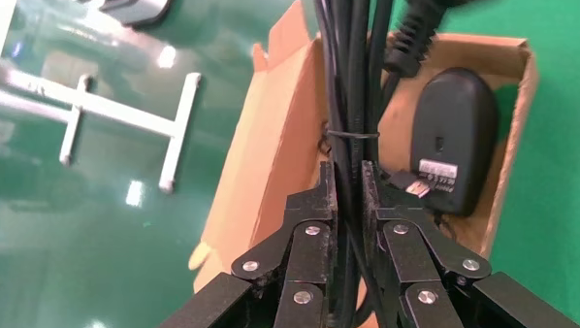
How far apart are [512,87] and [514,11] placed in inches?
2.26

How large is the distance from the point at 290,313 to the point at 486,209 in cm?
22.4

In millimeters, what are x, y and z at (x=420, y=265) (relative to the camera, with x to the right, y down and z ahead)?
(33, 26, 104)

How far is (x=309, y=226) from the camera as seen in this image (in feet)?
0.408

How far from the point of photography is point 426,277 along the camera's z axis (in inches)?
3.89

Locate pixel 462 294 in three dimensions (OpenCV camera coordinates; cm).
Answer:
(4.3, 3.3, 10.2)

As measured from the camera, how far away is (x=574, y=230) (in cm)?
24.5

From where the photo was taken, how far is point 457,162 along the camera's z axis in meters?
0.266

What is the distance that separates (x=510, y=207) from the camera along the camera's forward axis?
27.0cm

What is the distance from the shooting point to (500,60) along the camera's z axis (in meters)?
0.266

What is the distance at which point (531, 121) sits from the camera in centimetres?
27.1

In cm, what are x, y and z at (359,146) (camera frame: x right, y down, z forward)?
(2.5, -0.6, 15.2)

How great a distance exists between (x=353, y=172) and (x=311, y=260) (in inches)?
2.18

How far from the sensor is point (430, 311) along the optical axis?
0.088 metres

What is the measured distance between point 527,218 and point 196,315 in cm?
24.4

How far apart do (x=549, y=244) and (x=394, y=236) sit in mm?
192

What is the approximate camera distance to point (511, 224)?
0.880ft

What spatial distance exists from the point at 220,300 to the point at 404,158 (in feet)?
0.823
